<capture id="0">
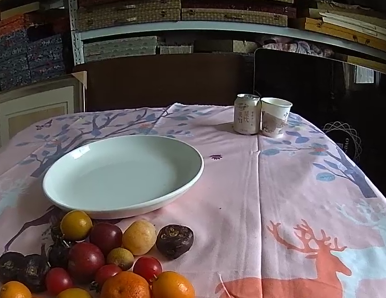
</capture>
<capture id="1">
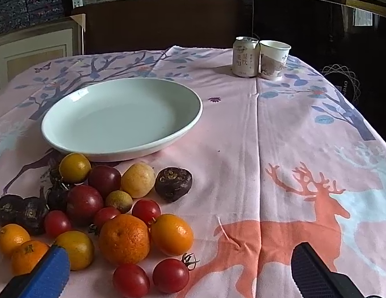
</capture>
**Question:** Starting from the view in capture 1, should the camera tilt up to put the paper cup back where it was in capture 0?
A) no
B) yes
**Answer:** B) yes

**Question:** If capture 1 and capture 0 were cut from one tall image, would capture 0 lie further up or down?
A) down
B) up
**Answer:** B) up

